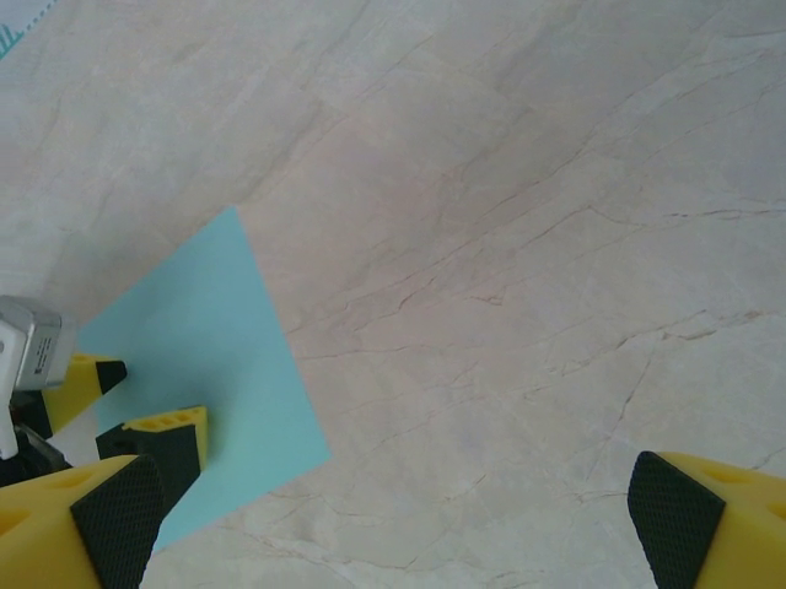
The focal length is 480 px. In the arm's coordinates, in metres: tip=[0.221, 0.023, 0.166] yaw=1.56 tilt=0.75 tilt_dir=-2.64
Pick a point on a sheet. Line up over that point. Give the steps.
Sheet: pixel (209, 344)
Going straight down, the gripper lands at: (531, 420)
Offset right in the picture: about -0.216 m
Offset up in the picture: about 0.046 m
Picture right, in the arm's axes = (cos(yaw), sin(yaw)) = (cos(1.56), sin(1.56)) = (0.011, 1.000)
Picture up, in the arm's axes = (-sin(yaw), cos(yaw)) = (-1.000, 0.011)
Move = offset right * picture right + offset up * picture up = -0.216 * (0.011, 1.000) + 0.046 * (-1.000, 0.011) = (-0.048, -0.215) m
Target = tip + move = (0.221, 0.023) + (-0.048, -0.215) = (0.173, -0.192) m
Distance to move = sqrt((-0.048)^2 + (-0.215)^2) = 0.220 m
Lined up before moving (within 0.02 m)? 0.220 >= 0.02, so no
